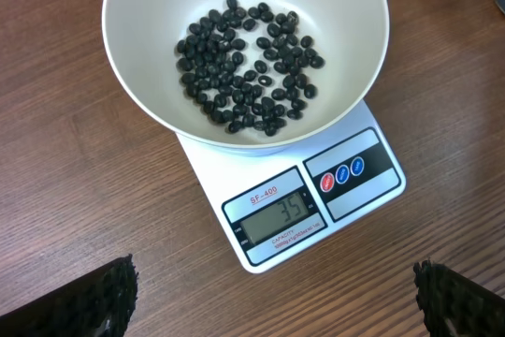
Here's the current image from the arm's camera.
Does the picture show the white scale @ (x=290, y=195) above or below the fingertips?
Above
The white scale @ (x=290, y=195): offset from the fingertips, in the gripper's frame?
0.2 inches right, 2.1 inches down and 5.4 inches forward
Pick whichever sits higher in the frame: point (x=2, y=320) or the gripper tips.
The gripper tips
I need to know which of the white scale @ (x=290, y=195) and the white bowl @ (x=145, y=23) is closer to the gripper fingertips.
The white scale
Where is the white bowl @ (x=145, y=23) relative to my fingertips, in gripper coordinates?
3.7 inches left, 2.8 inches up and 6.2 inches forward
